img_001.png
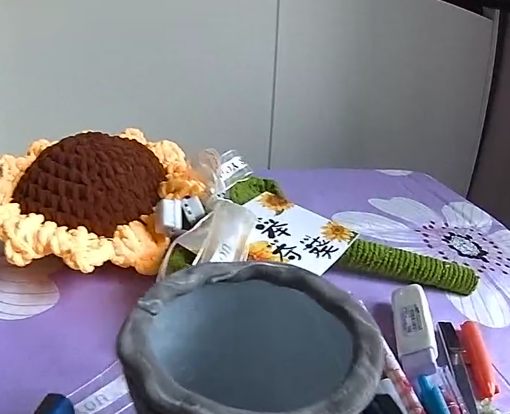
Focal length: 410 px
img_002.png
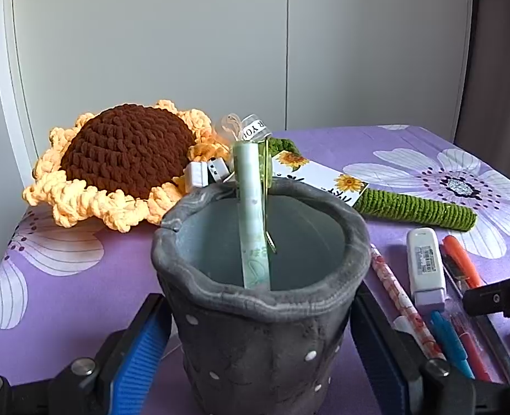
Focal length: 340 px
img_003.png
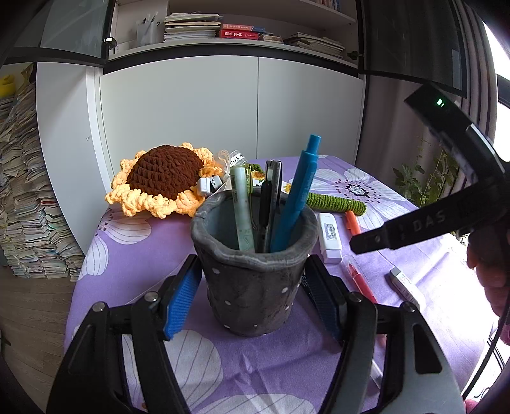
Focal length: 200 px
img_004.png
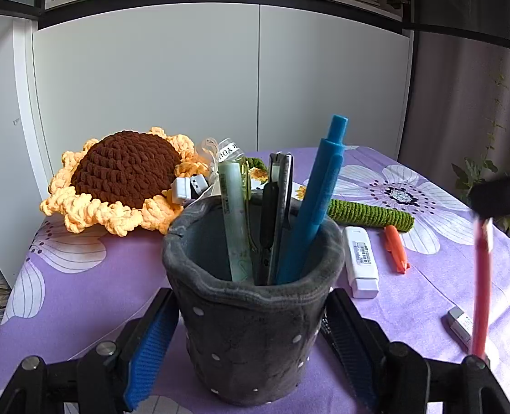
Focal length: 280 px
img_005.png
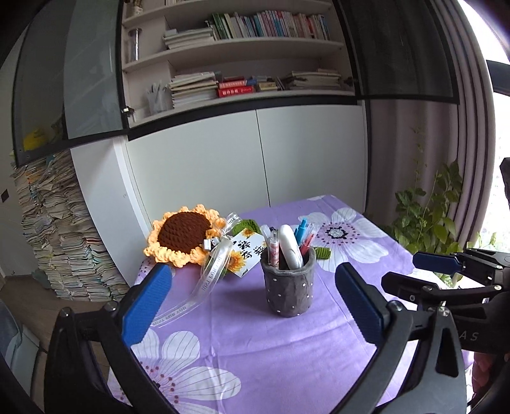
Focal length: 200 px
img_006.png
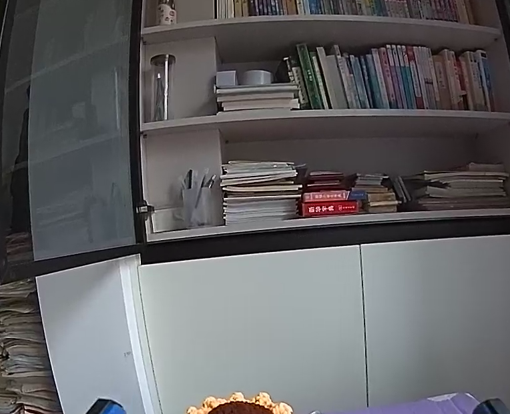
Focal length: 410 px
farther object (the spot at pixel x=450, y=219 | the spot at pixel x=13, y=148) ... The spot at pixel x=450, y=219.
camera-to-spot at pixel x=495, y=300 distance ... 91.1 centimetres.
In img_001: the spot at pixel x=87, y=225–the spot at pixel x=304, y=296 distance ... 21.2 centimetres.
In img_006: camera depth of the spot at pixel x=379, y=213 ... 97.0 centimetres.
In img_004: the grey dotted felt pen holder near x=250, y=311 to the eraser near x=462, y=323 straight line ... 18.8 centimetres.
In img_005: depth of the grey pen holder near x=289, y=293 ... 23.3 centimetres.
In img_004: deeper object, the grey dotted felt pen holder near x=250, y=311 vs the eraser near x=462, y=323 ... The eraser.
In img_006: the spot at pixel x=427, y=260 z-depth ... 91.8 centimetres.
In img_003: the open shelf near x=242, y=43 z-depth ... 47.1 centimetres.
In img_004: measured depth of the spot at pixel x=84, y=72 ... 46.8 centimetres.
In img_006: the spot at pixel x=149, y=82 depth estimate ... 101.3 centimetres.
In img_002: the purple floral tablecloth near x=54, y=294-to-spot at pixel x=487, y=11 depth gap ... 44.3 centimetres.
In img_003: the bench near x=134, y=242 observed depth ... 22.2 centimetres.
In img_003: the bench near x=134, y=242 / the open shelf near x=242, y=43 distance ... 65.2 centimetres.
